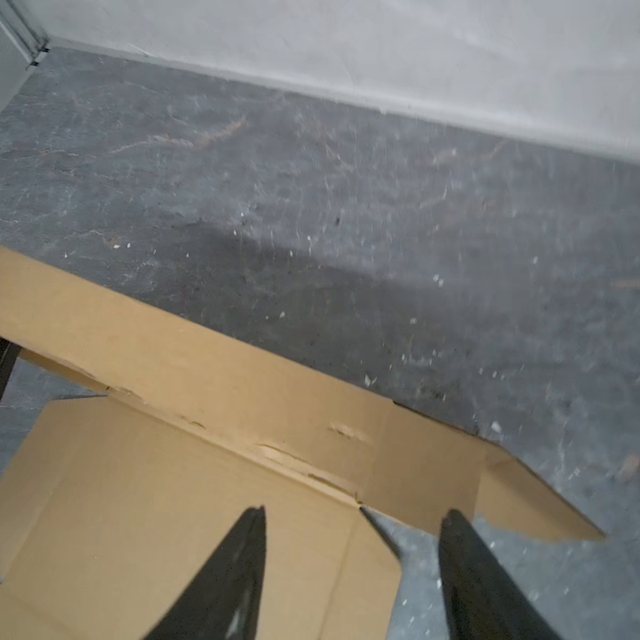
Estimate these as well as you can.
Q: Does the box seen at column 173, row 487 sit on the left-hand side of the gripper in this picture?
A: yes
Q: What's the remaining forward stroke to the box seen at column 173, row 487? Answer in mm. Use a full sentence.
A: Ignoring sideways offset, the box seen at column 173, row 487 is ahead of the fingertips along the gripper's pointing direction by 165 mm.
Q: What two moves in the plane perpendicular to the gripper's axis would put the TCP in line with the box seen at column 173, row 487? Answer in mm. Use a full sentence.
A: To line the gripper up with the box seen at column 173, row 487 in its own frame, it should move 158 mm to the left and 181 mm down.
